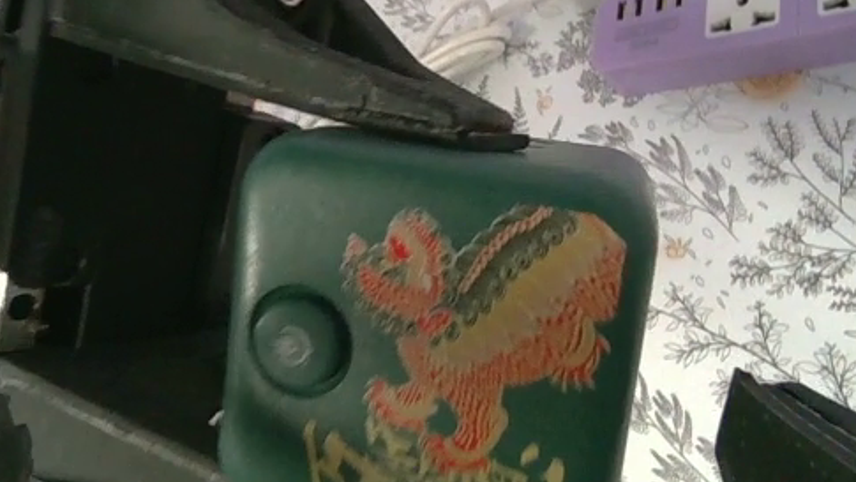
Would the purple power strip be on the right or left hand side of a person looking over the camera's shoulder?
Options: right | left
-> right
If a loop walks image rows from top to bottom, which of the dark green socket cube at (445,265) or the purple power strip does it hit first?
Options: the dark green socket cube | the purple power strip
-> the purple power strip
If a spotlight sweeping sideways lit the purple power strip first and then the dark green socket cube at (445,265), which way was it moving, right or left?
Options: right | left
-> left
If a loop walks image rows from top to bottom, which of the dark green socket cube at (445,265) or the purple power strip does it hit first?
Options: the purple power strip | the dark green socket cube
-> the purple power strip
